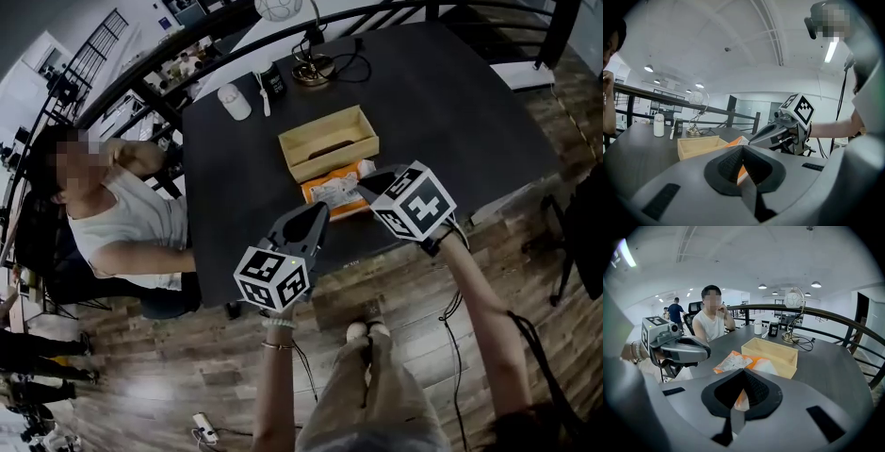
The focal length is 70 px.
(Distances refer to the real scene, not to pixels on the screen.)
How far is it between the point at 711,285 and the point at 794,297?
71.2cm

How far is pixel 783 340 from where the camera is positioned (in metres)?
0.48

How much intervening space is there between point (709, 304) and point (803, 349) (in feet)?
2.87

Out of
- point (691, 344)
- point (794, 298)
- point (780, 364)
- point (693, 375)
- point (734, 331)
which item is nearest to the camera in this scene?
point (691, 344)

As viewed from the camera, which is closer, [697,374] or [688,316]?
[697,374]

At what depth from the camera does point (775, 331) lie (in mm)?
515

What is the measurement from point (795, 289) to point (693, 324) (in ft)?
3.06

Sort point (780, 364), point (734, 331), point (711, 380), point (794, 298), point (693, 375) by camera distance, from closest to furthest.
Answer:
point (711, 380) < point (780, 364) < point (693, 375) < point (794, 298) < point (734, 331)

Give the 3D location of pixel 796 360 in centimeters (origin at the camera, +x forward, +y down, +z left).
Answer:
(20.7, 8.6, -20.0)

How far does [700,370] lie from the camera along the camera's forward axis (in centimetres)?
26.7

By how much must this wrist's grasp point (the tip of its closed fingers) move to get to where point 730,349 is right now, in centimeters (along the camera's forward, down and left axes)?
(30.6, 2.7, 8.0)

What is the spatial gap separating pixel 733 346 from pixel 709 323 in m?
0.45

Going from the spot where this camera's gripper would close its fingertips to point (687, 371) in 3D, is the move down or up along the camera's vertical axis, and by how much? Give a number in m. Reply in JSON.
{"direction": "down", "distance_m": 0.117}

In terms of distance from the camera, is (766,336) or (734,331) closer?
(766,336)

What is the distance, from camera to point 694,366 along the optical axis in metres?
0.28

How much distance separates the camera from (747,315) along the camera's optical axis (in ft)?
3.44

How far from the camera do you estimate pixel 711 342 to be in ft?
1.69

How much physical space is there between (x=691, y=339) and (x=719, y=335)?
70.7 cm

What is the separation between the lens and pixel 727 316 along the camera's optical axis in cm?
76.1

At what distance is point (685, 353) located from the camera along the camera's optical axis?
0.09 metres

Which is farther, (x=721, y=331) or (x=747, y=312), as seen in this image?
(x=747, y=312)

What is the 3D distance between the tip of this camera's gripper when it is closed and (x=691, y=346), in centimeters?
10.1

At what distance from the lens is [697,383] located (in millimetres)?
50

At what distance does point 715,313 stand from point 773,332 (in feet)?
2.14

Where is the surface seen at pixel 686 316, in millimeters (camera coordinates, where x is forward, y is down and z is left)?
(741, -287, 812)

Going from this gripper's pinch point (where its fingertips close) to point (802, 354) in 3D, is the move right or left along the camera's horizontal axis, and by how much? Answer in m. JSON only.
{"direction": "right", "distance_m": 0.357}

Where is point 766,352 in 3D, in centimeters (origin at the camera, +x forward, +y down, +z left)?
(34.6, 8.5, -12.4)
